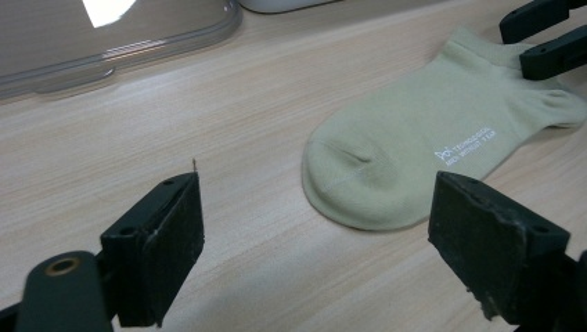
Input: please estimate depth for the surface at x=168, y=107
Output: Around 173 millimetres.
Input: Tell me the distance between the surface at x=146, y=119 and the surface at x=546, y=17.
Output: I'd say 286 millimetres.
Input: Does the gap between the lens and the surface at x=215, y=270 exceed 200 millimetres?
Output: No.
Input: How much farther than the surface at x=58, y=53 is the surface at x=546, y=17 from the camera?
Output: The surface at x=546, y=17 is farther by 35 millimetres.
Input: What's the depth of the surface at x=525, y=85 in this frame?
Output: Depth: 212 millimetres.
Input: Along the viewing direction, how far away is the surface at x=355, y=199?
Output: Around 151 millimetres.
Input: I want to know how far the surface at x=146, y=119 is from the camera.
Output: Roughly 166 millimetres from the viewpoint.
